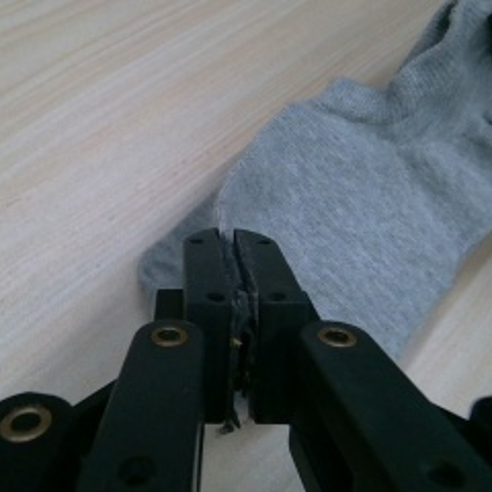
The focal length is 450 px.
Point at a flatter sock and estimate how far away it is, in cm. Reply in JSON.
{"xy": [380, 177], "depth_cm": 16.8}
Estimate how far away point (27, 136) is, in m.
0.174
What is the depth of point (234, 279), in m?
0.095
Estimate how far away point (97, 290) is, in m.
0.150
